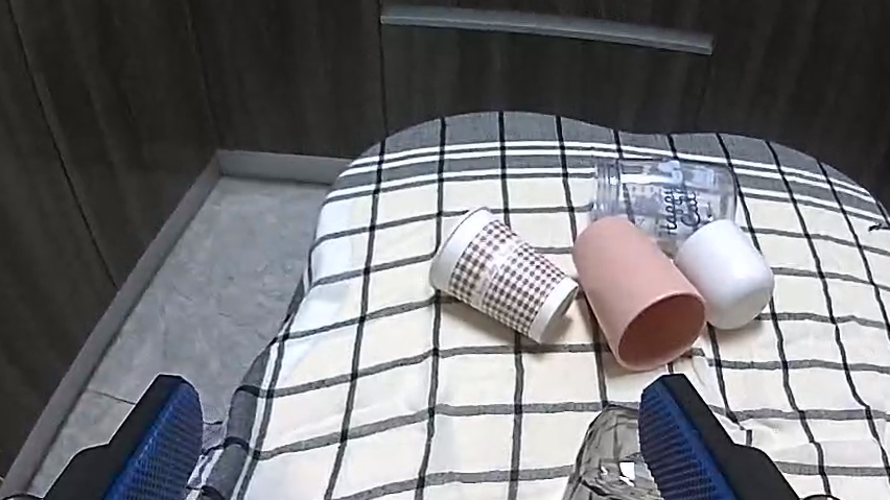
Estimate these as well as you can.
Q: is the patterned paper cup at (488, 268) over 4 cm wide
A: Yes.
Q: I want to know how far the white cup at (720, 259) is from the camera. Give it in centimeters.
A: 44.1 cm.
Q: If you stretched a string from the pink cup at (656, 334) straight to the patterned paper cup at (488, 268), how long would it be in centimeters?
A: 13.5 cm.
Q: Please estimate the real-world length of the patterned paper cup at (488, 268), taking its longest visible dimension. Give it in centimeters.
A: 9.6 cm.
